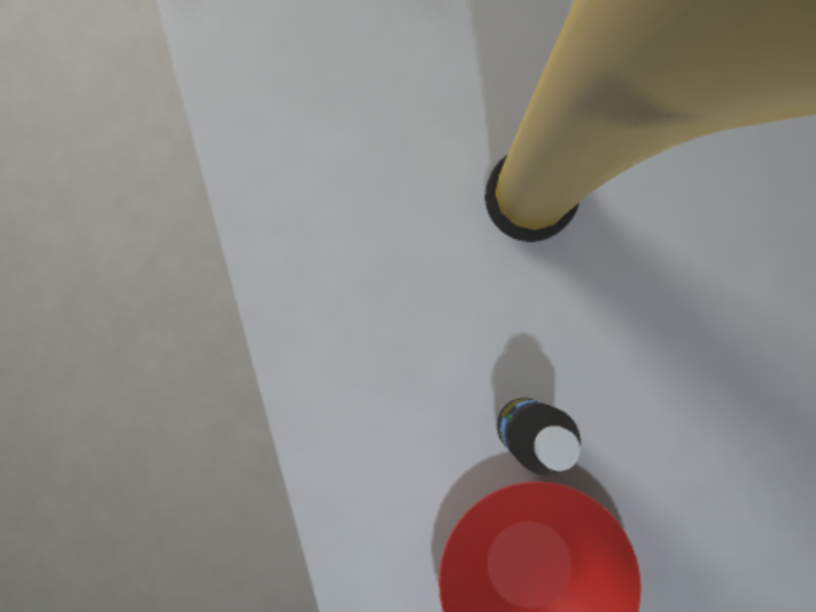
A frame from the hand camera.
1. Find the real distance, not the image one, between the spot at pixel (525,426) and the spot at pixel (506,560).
~176 mm
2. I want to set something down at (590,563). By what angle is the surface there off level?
~44 deg
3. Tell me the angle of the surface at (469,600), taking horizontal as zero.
~46 deg
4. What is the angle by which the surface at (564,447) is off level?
~0 deg
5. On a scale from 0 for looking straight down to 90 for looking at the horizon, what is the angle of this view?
~5 deg
